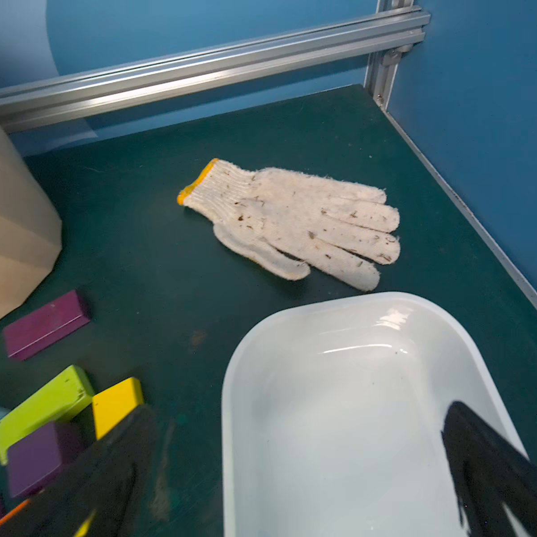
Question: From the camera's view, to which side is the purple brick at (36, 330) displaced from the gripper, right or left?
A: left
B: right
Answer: A

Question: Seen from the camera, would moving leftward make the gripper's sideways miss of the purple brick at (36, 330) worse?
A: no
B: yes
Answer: A

